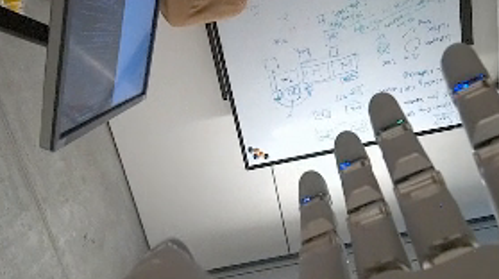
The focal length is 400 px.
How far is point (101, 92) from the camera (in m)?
0.892
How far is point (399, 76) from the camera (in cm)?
196.9
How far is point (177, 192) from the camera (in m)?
2.425
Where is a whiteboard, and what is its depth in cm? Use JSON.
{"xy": [331, 42], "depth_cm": 192.8}
